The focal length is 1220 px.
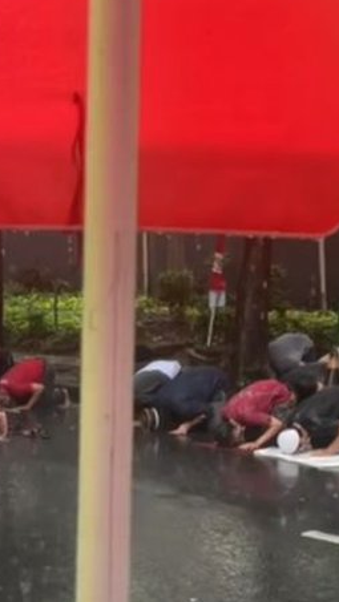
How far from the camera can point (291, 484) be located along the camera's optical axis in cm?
1022

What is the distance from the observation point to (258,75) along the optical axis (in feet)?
8.16

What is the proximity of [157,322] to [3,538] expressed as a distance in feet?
37.0

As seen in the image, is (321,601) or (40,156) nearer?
(40,156)

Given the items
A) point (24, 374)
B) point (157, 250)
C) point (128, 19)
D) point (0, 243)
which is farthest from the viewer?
point (157, 250)

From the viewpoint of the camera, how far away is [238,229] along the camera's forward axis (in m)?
2.37

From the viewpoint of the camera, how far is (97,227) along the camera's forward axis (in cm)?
219

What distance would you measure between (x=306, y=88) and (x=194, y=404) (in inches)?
401

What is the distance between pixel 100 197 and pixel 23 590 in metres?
5.44

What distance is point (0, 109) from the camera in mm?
2398

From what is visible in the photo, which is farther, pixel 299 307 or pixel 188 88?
pixel 299 307

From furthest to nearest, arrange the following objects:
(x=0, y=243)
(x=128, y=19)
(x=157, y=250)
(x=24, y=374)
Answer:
1. (x=157, y=250)
2. (x=0, y=243)
3. (x=24, y=374)
4. (x=128, y=19)

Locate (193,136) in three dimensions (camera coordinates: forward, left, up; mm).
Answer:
(2400, -47, 322)

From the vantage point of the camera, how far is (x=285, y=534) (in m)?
8.50

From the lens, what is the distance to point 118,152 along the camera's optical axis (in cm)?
219

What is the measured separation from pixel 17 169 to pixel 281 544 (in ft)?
20.5

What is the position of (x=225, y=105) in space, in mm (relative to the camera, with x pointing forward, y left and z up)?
(2445, -111, 388)

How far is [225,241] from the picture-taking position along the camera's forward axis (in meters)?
17.4

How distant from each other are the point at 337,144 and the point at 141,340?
52.5 ft

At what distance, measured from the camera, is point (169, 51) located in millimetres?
2471

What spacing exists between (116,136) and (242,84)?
0.40 m

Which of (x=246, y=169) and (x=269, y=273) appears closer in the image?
(x=246, y=169)

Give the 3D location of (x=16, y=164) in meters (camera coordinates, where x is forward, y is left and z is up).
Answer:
(2.36, 0.30, 0.26)
